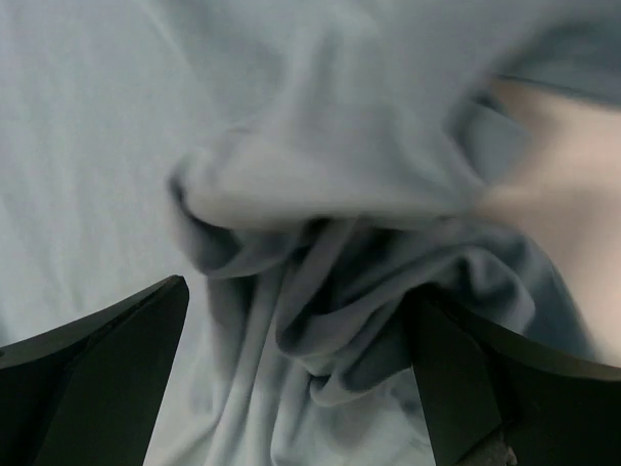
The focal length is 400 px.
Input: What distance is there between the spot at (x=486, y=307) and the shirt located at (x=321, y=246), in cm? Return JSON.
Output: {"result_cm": 5.6}
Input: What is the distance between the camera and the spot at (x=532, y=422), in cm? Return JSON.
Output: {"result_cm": 6.3}
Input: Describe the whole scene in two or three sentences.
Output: Soft grey-blue cloth fills most of the view, lying fairly flat on the left and bunched into folds in the middle. A pale, pinkish-beige area shows at the right, and two dark gripper fingers reach in from the lower corners. The image is blurred, so fine details are hard to make out.
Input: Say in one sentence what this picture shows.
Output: A blurry close-up of crumpled grey-blue fabric between two dark gripper fingers.
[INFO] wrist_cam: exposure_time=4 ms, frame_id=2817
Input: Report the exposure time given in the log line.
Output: 4 ms
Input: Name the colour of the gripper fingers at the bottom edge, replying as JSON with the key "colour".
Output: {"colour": "black"}
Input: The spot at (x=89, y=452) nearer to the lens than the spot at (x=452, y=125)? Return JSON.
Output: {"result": true}
